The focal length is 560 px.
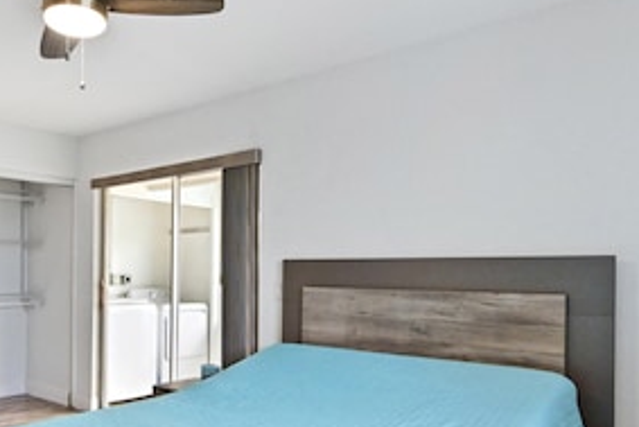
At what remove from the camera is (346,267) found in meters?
3.28

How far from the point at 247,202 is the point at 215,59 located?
935 mm

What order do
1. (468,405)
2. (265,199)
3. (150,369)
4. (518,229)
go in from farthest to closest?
(150,369), (265,199), (518,229), (468,405)

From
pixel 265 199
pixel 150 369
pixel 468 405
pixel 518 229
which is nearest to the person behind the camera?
pixel 468 405

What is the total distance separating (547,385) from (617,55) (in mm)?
1430

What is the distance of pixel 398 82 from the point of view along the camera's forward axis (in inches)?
129

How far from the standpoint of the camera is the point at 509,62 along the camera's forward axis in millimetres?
3000

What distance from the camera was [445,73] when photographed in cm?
315

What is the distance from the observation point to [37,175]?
4.54m

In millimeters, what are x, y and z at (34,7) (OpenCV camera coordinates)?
(-1342, -958, 2528)

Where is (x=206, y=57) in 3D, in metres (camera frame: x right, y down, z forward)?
(-0.67, -0.87, 3.22)

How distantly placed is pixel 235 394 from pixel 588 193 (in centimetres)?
181

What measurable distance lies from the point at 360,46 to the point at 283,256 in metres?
1.27

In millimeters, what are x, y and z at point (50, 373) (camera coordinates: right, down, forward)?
(-2579, 1532, 4863)

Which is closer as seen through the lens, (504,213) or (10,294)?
(504,213)

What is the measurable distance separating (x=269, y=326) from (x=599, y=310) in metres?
1.76

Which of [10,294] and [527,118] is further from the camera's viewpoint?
[10,294]

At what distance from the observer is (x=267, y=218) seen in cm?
363

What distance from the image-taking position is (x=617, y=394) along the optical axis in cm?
260

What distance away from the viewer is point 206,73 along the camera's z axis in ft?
11.4

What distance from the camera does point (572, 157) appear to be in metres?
2.81

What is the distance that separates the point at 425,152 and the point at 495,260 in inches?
26.4

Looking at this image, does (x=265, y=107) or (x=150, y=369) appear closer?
(x=265, y=107)
